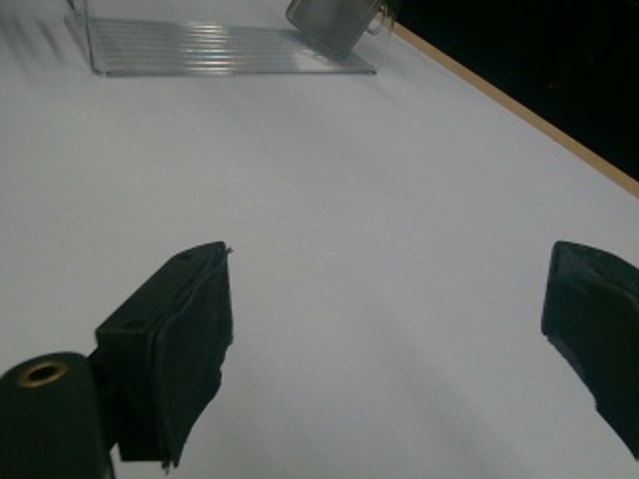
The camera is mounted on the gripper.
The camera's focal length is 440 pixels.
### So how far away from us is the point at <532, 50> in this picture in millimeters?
1373

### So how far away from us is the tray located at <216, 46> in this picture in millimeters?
374

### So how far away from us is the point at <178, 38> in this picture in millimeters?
367

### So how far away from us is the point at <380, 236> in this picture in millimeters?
245

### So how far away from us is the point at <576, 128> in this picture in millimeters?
1629

